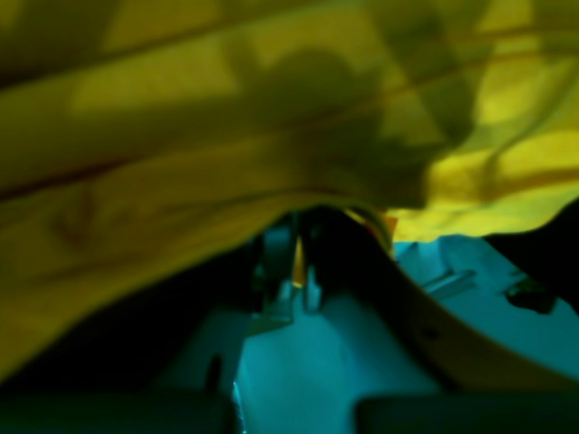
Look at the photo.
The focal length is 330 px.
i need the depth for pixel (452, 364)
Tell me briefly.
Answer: Depth: 51 millimetres.
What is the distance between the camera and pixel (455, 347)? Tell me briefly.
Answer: Around 55 millimetres.
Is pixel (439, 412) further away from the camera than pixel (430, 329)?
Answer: nope
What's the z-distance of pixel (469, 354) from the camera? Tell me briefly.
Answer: Approximately 53 millimetres.
